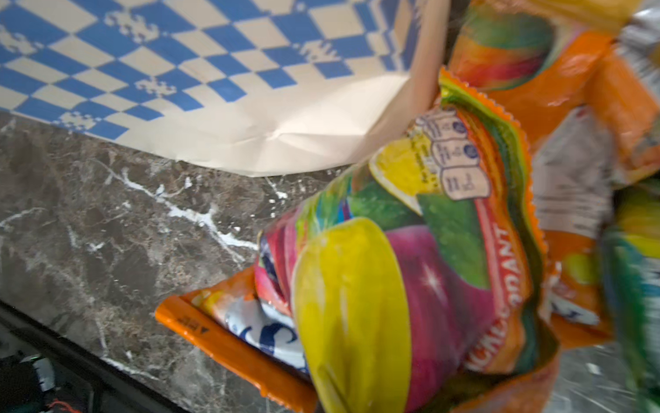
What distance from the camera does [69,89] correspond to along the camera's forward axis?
0.121m

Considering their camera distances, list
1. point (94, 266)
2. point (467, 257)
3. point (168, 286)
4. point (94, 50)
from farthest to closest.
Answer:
point (94, 266) > point (168, 286) > point (94, 50) > point (467, 257)

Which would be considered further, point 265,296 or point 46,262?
point 46,262

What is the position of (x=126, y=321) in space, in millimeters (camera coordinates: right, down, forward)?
(-205, 110, 333)

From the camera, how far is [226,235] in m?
0.267

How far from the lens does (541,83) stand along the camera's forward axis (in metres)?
0.112

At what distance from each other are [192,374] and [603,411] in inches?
11.94

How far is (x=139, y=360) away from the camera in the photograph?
0.322 meters

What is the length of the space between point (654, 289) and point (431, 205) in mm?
98

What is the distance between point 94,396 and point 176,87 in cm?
36.5

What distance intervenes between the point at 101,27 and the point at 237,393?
0.835ft

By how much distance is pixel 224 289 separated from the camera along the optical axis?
120mm

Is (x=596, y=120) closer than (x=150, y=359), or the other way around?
(x=596, y=120)

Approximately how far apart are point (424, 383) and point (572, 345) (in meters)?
0.110

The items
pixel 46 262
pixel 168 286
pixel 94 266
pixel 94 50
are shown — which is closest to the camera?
pixel 94 50

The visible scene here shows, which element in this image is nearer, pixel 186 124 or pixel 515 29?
pixel 515 29

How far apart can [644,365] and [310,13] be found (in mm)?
163

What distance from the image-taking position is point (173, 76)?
0.379 feet

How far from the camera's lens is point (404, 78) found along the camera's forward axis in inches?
4.12

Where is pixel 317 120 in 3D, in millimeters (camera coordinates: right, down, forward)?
(-5, -37, 134)

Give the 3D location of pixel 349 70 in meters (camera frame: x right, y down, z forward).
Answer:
(0.008, -0.045, 0.104)

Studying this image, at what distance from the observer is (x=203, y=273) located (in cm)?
28.0

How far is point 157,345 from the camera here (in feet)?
1.012
